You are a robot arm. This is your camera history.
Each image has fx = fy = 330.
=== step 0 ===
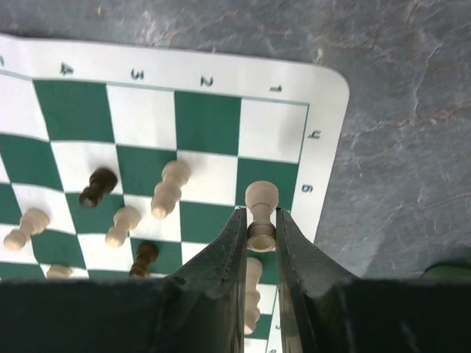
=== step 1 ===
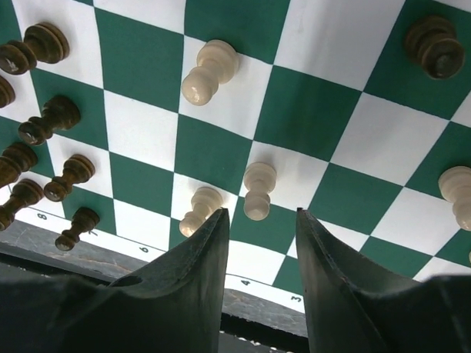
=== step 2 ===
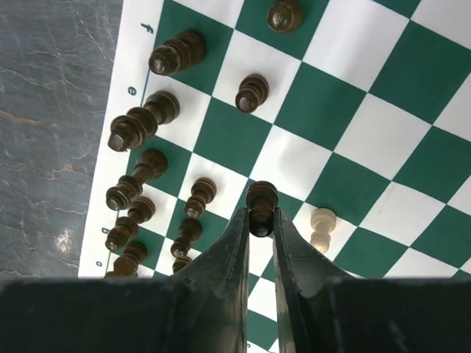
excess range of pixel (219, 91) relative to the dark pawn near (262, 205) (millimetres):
36
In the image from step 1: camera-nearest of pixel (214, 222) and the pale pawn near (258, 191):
pixel (214, 222)
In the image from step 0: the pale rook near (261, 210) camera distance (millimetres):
146
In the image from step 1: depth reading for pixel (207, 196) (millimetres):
179
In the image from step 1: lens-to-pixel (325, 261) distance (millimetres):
85
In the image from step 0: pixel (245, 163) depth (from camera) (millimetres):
204
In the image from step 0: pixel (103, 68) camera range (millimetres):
182
